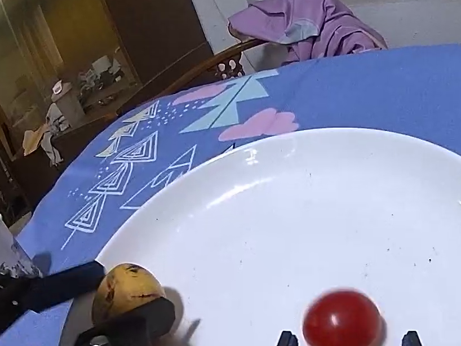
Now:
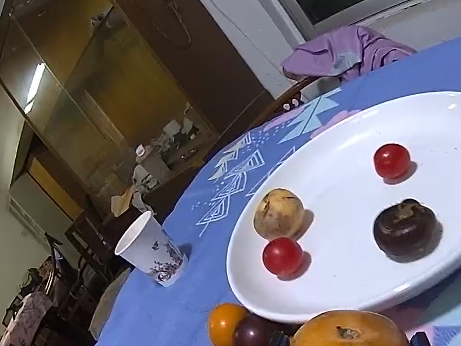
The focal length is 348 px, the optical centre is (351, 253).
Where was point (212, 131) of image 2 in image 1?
[135, 80]
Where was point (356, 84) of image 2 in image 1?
[299, 71]
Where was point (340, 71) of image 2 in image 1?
[291, 40]
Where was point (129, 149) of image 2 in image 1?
[52, 82]
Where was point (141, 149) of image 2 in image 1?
[58, 86]
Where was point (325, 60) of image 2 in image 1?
[278, 24]
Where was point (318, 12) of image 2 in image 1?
out of view
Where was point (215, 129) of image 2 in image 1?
[139, 78]
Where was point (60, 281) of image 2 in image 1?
out of view
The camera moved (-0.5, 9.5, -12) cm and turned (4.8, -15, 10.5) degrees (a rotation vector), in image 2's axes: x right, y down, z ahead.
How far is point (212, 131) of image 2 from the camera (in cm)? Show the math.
Match in image 1: (135, 80)
Lens distortion: too large to triangulate
Depth by eye: about 118.0 cm
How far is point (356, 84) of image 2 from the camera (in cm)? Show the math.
Match in image 1: (299, 71)
Lens distortion: too large to triangulate
Depth by eye: about 52.1 cm
